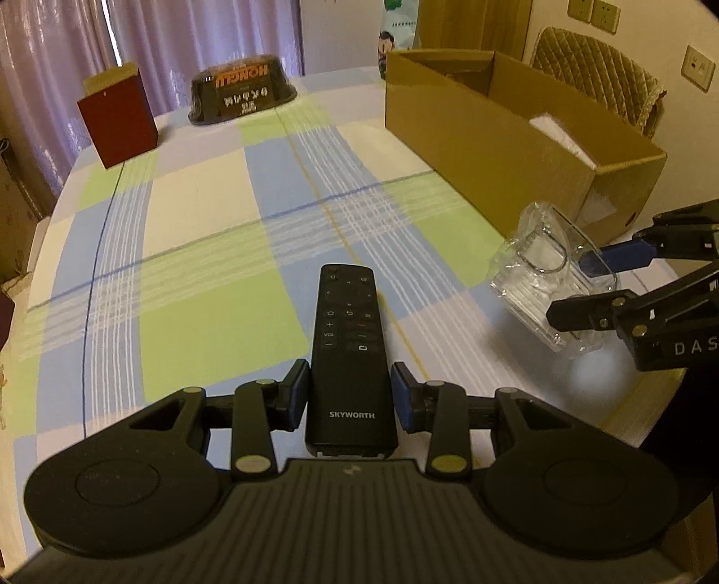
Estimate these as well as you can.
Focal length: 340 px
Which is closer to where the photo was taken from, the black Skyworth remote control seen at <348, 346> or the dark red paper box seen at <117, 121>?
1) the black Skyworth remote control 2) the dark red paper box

1)

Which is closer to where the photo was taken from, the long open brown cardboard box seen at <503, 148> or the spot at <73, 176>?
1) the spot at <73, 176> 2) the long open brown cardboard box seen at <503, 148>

2)

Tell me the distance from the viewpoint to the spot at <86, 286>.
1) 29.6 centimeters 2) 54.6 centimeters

1)

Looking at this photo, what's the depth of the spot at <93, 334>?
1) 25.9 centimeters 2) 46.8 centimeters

1)

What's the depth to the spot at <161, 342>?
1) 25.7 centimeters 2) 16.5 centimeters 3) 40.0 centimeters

1)

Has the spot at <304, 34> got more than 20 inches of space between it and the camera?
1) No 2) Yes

2)

